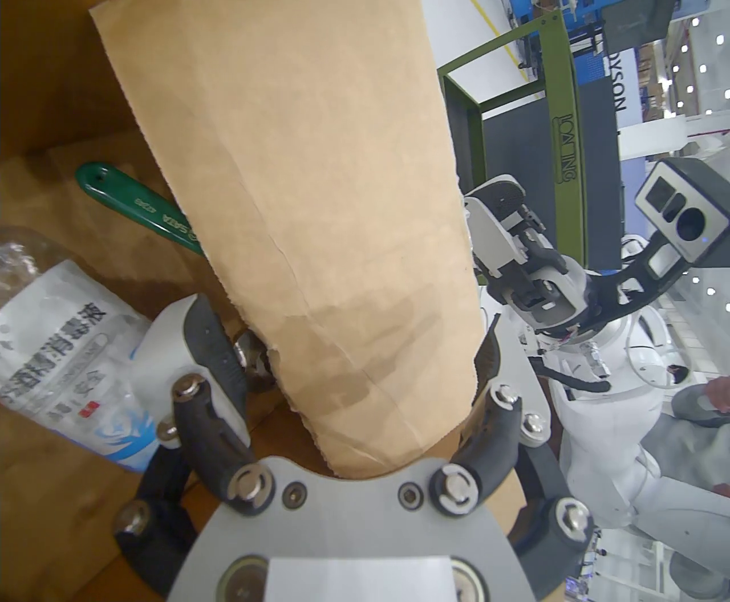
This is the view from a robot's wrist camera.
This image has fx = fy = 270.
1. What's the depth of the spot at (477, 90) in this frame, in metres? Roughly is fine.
2.28 metres
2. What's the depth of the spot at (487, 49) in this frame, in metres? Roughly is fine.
0.70 metres
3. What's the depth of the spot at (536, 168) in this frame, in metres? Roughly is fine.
1.12 metres
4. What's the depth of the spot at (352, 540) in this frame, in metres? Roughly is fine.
0.05 metres
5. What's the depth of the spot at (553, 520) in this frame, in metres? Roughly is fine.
0.06 metres
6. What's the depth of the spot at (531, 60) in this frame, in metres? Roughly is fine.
3.53 metres
